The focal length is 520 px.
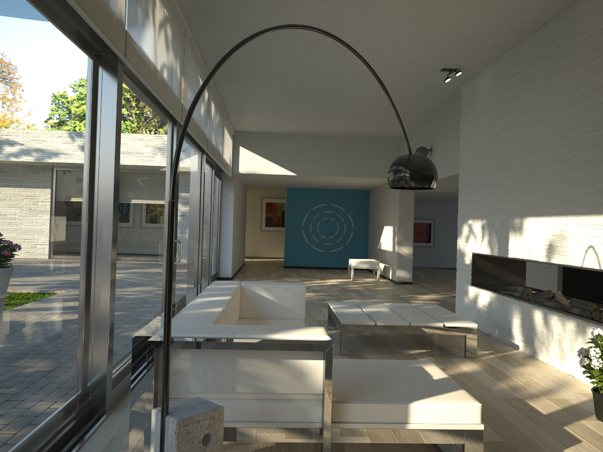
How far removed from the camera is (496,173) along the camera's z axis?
18.8 ft

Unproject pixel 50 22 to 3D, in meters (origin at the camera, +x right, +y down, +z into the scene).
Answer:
(-1.17, -0.92, 2.44)

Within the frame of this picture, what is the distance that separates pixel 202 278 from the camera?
7980mm

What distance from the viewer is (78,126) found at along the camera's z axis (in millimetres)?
2815

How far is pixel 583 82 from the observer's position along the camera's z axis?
4.13m

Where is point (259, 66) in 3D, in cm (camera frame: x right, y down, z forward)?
(-50, -184, 631)

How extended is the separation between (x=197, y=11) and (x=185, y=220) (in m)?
2.17

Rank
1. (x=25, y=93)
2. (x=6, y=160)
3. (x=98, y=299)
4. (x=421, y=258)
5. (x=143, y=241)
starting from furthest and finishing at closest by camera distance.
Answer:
(x=421, y=258), (x=143, y=241), (x=98, y=299), (x=25, y=93), (x=6, y=160)

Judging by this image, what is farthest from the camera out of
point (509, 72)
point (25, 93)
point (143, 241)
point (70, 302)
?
point (509, 72)

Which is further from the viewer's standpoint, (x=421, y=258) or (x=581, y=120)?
(x=421, y=258)

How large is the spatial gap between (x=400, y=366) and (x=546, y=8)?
11.2 ft

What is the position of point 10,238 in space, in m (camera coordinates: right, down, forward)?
(-1.19, 0.08, 2.13)

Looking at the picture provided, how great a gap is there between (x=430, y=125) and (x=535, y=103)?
3963mm

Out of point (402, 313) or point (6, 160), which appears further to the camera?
point (402, 313)

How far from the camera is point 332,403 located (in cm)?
229

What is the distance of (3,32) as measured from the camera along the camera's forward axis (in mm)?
2026

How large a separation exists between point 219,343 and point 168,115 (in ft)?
9.78

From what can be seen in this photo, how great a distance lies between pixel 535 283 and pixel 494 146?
411 cm

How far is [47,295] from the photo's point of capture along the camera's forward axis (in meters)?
2.50

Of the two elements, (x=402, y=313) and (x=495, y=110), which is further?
(x=495, y=110)

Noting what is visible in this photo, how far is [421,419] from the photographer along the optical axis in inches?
90.7

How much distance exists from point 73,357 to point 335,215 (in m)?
11.7

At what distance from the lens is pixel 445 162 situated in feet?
26.1
